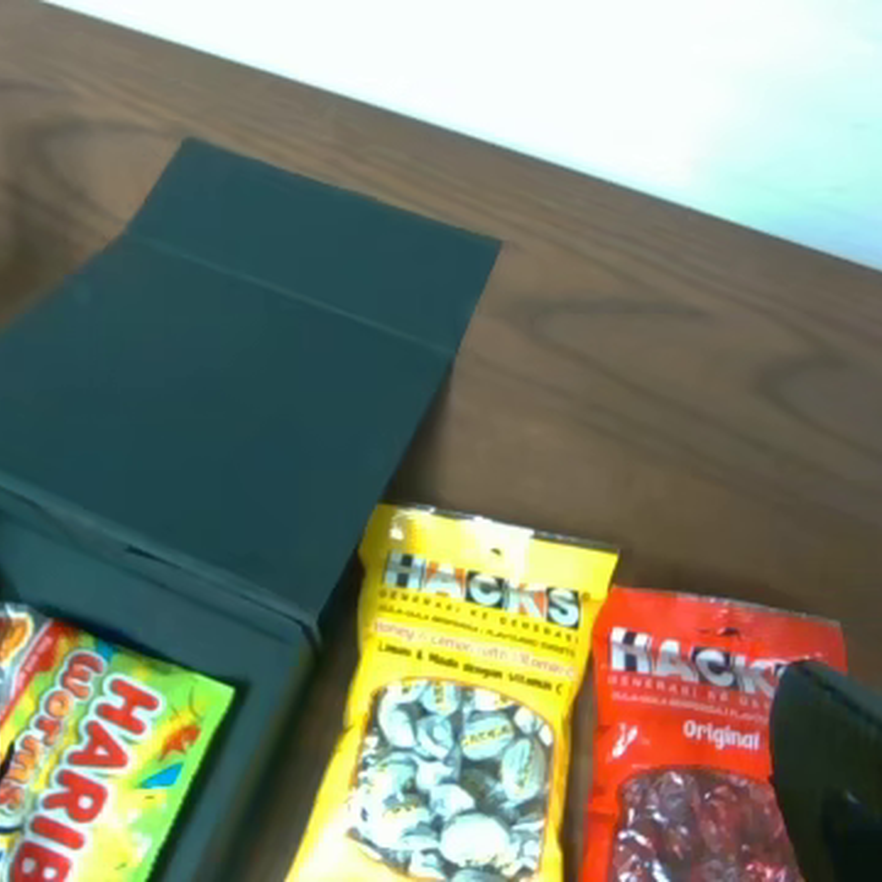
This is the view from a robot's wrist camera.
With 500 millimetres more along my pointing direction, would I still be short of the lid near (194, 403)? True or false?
false
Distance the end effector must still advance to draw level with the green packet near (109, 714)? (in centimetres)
18.6 centimetres
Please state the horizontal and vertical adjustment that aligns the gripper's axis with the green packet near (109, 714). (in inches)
left 4.4 inches / down 7.0 inches
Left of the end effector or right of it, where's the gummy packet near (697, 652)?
right
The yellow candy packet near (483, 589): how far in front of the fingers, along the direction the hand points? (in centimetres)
22.2 centimetres
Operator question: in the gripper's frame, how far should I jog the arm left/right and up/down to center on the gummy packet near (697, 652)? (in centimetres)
right 13.9 centimetres / down 15.5 centimetres
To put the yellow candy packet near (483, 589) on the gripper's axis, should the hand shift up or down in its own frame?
down
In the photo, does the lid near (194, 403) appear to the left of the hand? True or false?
true
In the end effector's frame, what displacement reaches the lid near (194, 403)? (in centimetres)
left 8.1 centimetres / down 6.5 centimetres / forward 26.2 centimetres
